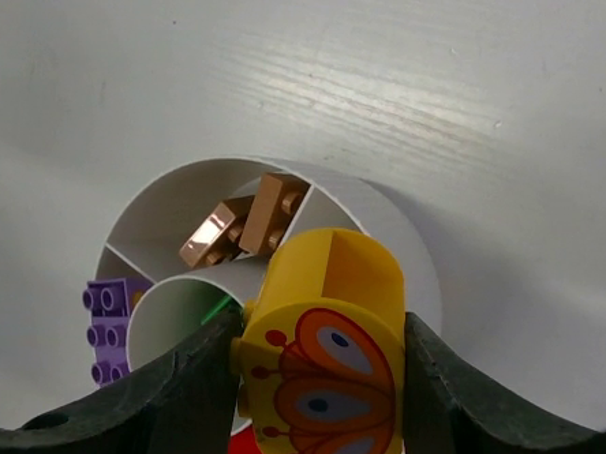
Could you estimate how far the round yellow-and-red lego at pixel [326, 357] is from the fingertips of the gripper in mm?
22
